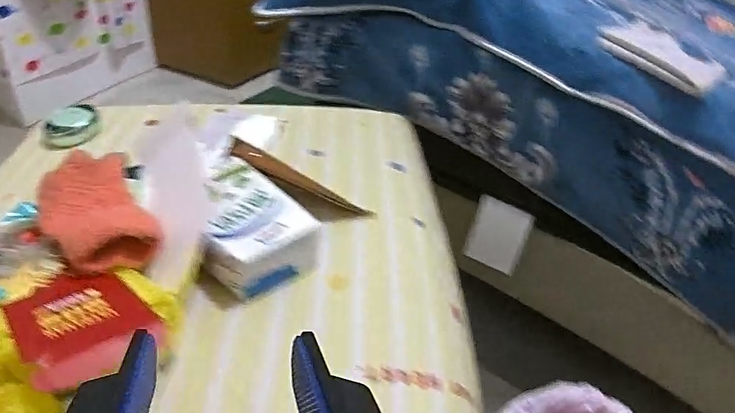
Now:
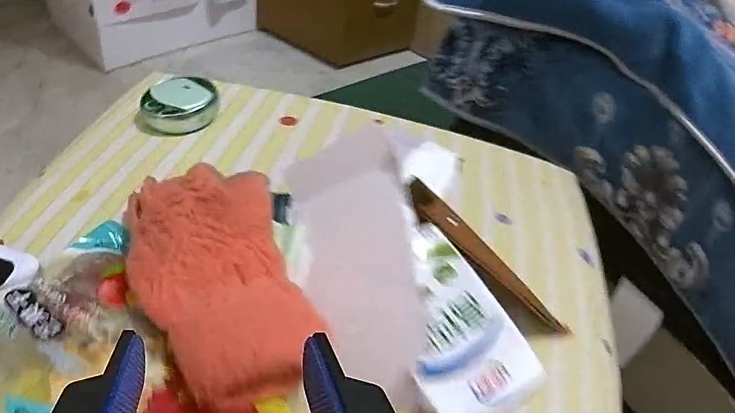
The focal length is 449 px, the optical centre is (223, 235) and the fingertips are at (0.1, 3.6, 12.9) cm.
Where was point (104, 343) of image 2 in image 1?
[25, 260]
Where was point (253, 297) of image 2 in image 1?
[109, 212]
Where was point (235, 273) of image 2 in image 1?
[99, 204]
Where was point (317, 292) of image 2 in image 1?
[155, 208]
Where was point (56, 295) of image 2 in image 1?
out of view
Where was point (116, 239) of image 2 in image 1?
[31, 211]
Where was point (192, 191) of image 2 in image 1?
[70, 164]
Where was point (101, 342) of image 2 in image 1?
[23, 260]
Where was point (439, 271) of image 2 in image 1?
[237, 181]
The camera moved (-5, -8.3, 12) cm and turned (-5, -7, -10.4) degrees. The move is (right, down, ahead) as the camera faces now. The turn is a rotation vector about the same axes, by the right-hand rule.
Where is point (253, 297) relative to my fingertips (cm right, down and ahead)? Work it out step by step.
Same point in image 1: (109, 212)
Lens distortion: small
Corrected for the turn = (109, 212) rotated by (5, 7, 10.4) degrees = (174, 158)
Shift in y = 158 - 297 = -139 px
Pixels from centre = 158 - 235 = -77 px
Depth = (focal length × move down - pixels from centre × move ahead) / shift = (449 × (-8.3) - (-77) × 12) / (-139) = (-3726.7 - (-924)) / (-139) = -2802.7 / (-139) = 20.2 cm
Right of the camera = (x - centre x) × depth / focal length = (253 - 223) × 20.2 / 449 = 1.3 cm
Down from the camera = (y - centre y) × depth / focal length = (297 - 235) × 20.2 / 449 = 2.8 cm
From the fingertips = (right, down, depth) - fingertips = (1.3, 2.8, 20.2) - (0.1, 3.6, 12.9) = (1.2, -0.8, 7.3) cm
Between the fingers? no
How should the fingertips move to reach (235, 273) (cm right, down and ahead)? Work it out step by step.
Same point in image 1: (99, 204)
Lens distortion: small
Corrected for the turn = (99, 204) rotated by (5, 7, 10.4) degrees = (166, 149)
Shift in y = 149 - 273 = -124 px
Pixels from centre = 149 - 235 = -86 px
Depth = (focal length × move down - pixels from centre × move ahead) / shift = (449 × (-8.3) - (-86) × 12) / (-124) = (-3726.7 - (-1032)) / (-124) = -2694.7 / (-124) = 21.7 cm
Right of the camera = (x - centre x) × depth / focal length = (235 - 223) × 21.7 / 449 = 0.6 cm
Down from the camera = (y - centre y) × depth / focal length = (273 - 235) × 21.7 / 449 = 1.8 cm
From the fingertips = (right, down, depth) - fingertips = (0.6, 1.8, 21.7) - (0.1, 3.6, 12.9) = (0.5, -1.8, 8.8) cm
Between the fingers? no
